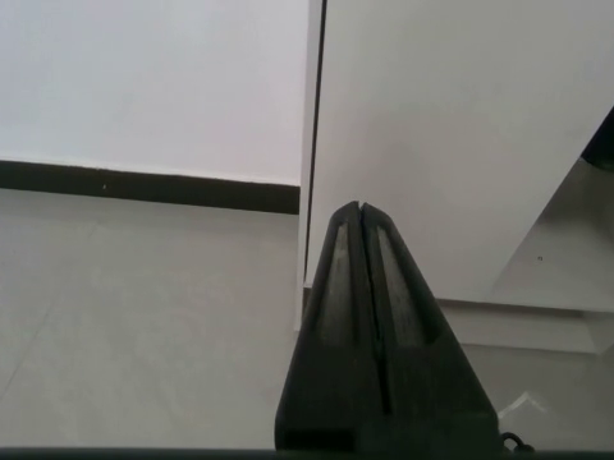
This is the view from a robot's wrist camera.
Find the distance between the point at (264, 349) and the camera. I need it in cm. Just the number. 60.4
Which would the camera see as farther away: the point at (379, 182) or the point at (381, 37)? point at (379, 182)
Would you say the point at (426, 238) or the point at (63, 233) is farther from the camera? point at (63, 233)
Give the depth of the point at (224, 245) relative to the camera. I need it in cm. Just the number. 70.7
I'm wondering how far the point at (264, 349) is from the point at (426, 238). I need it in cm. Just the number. 30.1
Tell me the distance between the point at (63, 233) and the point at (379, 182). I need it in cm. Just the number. 57.7
